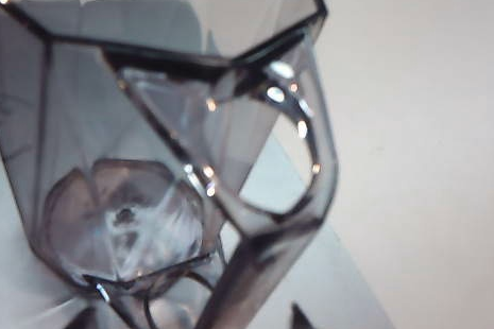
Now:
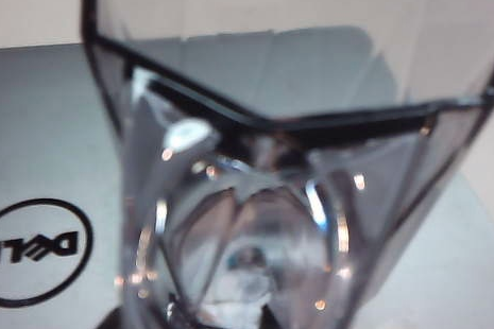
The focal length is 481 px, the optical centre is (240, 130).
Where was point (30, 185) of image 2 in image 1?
out of view
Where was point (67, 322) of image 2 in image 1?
out of view
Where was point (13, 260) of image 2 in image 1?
out of view
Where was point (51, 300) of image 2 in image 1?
out of view
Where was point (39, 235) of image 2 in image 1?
out of view
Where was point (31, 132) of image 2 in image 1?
out of view
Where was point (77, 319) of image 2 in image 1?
out of view
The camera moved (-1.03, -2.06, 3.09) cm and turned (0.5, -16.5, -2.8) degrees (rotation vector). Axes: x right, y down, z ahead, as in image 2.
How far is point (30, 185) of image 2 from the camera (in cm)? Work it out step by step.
Match in image 1: out of view, so can't triangulate
Depth ≈ 17.5 cm
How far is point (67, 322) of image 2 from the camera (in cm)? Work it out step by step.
Match in image 1: out of view, so can't triangulate
Depth ≈ 14.2 cm
